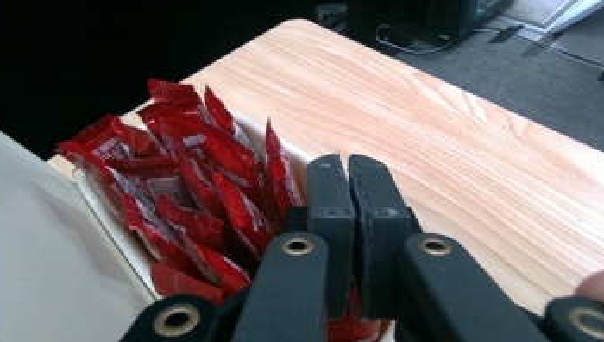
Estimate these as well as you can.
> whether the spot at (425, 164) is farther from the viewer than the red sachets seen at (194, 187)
yes
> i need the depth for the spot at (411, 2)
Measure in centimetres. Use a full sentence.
The z-distance from the camera to the spot at (411, 2) is 134.5 centimetres.
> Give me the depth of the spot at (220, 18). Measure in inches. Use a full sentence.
From where the picture was taken, the spot at (220, 18) is about 45.7 inches away.
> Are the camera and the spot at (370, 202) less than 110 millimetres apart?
yes
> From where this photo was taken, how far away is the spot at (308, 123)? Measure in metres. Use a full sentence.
From the viewpoint of this photo, the spot at (308, 123) is 0.373 metres away.
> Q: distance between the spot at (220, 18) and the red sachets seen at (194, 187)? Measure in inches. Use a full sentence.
The real-world distance between the spot at (220, 18) and the red sachets seen at (194, 187) is approximately 45.1 inches.
